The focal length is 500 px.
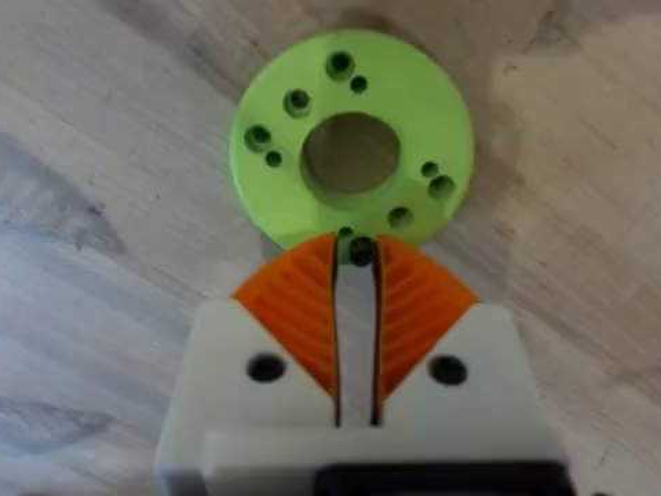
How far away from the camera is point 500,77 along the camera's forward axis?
191 mm

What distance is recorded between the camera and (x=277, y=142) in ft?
0.60

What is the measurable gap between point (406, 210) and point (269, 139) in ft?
0.20

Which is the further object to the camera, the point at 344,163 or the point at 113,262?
the point at 113,262

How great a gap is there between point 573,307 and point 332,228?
123 millimetres

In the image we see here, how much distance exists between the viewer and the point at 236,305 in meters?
0.14

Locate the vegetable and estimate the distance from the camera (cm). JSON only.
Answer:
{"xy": [351, 142], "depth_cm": 20.2}

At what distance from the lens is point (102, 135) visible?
0.666 ft

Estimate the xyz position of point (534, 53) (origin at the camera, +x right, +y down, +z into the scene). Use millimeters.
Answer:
(77, -74, 187)

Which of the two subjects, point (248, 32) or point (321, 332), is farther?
point (248, 32)

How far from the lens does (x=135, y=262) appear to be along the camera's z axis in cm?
22.8

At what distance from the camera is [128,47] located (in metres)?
0.19

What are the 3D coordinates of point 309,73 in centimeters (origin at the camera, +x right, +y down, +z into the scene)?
(-0.7, -6.0, 17.2)

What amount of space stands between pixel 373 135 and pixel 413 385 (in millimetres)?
114

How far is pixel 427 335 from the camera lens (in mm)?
134

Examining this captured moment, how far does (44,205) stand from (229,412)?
155 mm

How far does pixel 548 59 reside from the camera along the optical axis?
18.8 cm

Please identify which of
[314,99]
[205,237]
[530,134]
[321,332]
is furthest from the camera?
[205,237]
